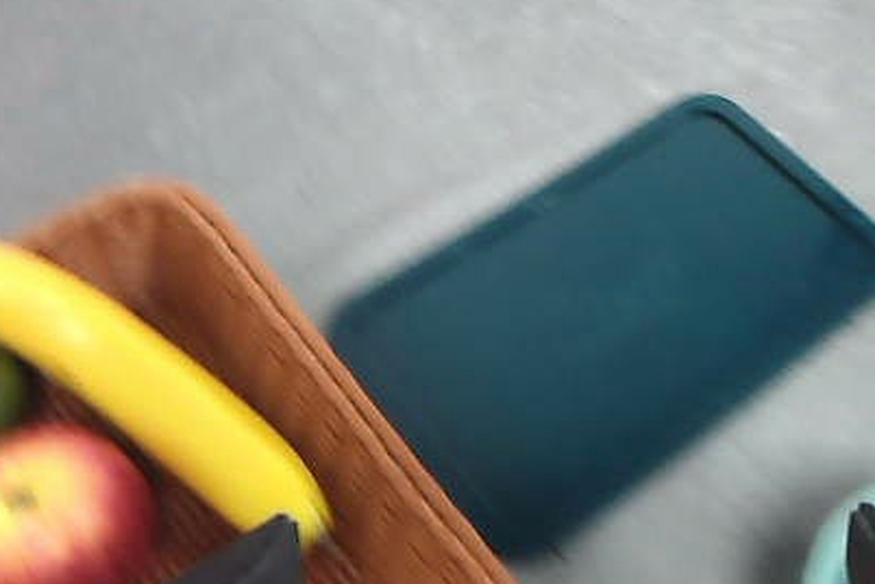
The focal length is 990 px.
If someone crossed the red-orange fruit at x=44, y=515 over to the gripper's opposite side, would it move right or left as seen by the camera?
Right.
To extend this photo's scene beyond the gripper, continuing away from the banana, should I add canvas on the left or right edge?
Right.
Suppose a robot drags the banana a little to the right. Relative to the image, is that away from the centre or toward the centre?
Toward the centre.
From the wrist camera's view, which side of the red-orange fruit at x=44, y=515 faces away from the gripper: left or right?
Left.
